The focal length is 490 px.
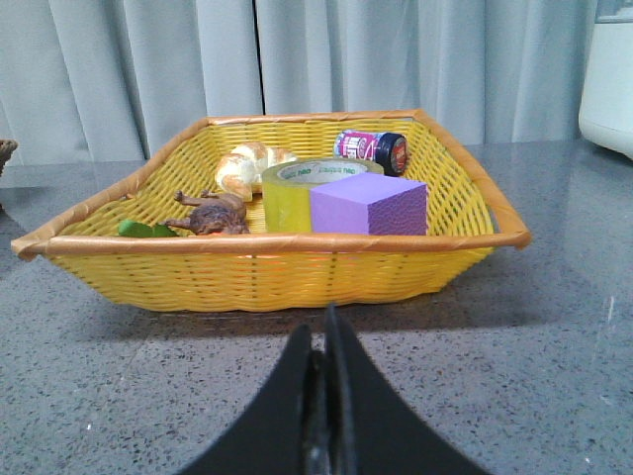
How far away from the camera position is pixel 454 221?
0.357 meters

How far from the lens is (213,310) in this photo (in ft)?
1.042

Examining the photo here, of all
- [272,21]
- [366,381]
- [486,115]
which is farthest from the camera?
[486,115]

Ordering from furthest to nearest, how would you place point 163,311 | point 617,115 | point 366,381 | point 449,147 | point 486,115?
point 486,115 > point 617,115 > point 449,147 > point 163,311 > point 366,381

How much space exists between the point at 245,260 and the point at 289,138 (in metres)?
0.365

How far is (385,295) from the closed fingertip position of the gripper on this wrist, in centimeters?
19.9

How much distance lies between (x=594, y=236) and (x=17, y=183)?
70.5cm

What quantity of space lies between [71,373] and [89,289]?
10.6 cm

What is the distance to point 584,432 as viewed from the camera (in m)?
0.218

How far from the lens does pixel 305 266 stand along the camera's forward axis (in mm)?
282

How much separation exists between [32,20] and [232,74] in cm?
29.6

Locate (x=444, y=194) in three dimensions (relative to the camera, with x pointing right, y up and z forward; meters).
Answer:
(0.108, 0.026, 0.403)

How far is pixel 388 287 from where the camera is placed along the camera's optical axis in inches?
11.88

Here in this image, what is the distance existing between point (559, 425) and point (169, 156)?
424 mm

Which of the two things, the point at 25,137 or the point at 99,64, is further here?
the point at 25,137

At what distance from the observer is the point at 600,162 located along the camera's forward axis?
2.013 feet

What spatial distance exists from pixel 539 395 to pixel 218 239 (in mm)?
182

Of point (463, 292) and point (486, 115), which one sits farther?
point (486, 115)

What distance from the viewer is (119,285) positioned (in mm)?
299

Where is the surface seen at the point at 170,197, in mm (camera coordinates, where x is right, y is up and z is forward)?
(-138, 28, 471)

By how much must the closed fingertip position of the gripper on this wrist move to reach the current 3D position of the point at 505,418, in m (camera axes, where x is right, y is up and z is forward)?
(0.087, -0.058, 0.113)

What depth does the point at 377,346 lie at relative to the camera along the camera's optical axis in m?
0.286

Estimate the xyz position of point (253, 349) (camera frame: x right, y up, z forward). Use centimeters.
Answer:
(-3.5, -7.3, 29.0)

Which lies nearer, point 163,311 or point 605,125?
point 163,311

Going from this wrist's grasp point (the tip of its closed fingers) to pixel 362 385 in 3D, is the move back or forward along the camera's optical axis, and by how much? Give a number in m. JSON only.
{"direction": "back", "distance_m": 0.033}

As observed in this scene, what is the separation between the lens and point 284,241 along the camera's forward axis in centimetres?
26.6

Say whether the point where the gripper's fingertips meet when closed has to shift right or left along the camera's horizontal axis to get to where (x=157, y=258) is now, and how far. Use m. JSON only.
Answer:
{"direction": "left", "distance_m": 0.092}
